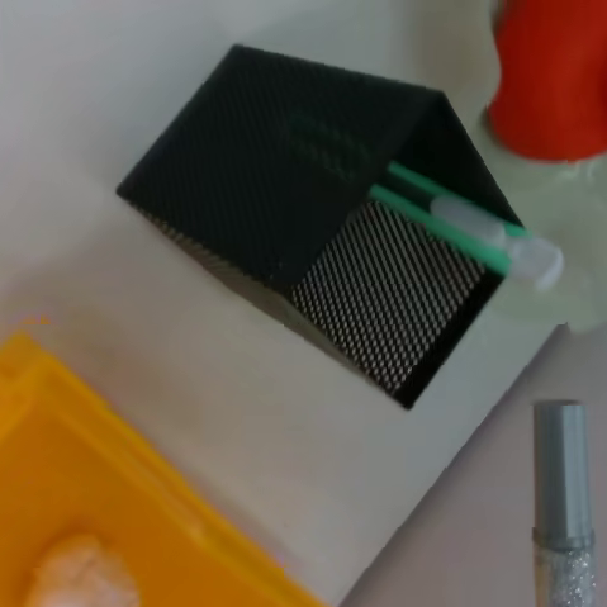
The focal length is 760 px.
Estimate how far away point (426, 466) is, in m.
0.45
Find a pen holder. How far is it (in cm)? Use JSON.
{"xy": [259, 178], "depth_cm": 23.3}
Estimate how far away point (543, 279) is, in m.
0.24
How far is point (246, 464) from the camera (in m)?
0.36
